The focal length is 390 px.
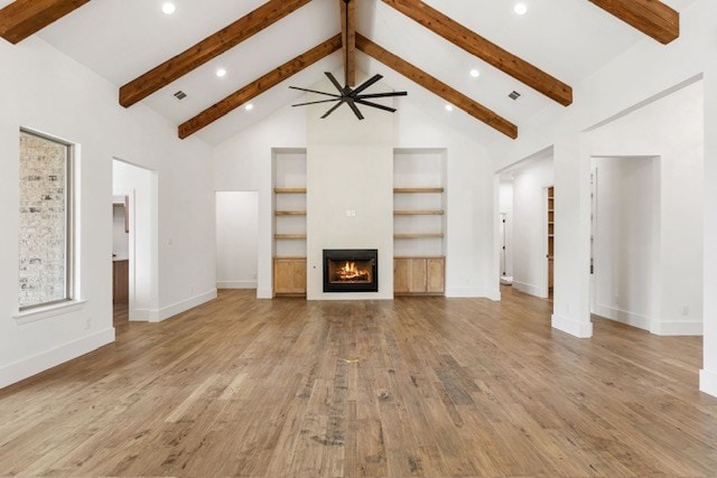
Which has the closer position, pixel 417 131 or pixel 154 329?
pixel 154 329

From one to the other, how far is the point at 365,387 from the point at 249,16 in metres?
4.61

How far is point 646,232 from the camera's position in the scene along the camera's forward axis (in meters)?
5.17

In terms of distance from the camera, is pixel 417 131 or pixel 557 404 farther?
pixel 417 131

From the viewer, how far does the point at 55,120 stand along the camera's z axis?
379 cm

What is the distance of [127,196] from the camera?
6.24 m

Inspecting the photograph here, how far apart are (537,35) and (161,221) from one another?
5.61 metres

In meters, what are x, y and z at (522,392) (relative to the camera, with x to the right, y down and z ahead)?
(1.27, 1.18, 3.01)

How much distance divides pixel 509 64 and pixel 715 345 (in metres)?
3.63

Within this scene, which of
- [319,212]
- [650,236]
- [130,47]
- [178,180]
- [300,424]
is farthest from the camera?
[319,212]

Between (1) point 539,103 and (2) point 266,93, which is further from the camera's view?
(2) point 266,93

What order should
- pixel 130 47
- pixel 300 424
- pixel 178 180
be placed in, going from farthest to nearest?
pixel 178 180
pixel 130 47
pixel 300 424

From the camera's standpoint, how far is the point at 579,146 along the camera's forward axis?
188 inches

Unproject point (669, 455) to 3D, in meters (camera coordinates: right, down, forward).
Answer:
(1.69, 1.17, 2.12)

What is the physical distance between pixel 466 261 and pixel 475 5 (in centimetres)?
485

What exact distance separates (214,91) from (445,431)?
230 inches

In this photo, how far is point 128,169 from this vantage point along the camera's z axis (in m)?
5.89

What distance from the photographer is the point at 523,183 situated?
352 inches

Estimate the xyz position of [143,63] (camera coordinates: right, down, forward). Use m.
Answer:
(-2.58, -2.11, 4.69)

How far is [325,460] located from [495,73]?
17.3 ft

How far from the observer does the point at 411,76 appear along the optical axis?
22.0 ft

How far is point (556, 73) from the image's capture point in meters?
4.72

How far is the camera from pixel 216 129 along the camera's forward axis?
24.0 ft
